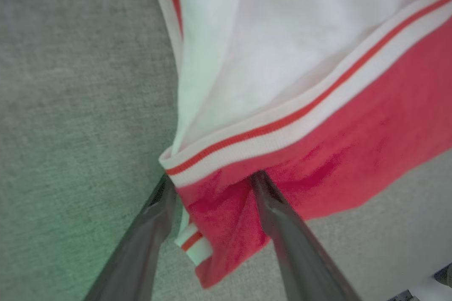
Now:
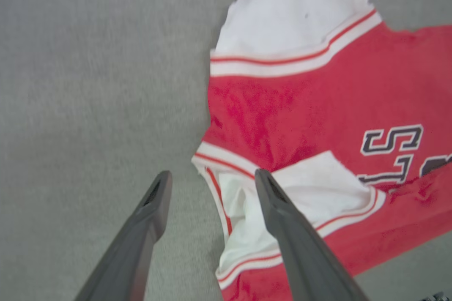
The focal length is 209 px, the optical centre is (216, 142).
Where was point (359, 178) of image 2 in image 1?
moved
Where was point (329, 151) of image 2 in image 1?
moved
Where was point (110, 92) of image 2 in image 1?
out of view
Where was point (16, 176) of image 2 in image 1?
out of view
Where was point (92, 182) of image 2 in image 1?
out of view
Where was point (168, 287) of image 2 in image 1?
out of view
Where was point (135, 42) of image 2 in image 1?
out of view
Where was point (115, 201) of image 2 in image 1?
out of view
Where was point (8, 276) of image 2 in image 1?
out of view
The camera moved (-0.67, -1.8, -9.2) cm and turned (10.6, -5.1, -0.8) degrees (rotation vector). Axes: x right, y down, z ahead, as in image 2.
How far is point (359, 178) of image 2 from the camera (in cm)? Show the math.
Match in image 1: it moved, so can't triangulate
Depth: about 19.9 cm
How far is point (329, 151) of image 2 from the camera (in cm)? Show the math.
Match in image 1: it moved, so can't triangulate
Depth: about 19.8 cm
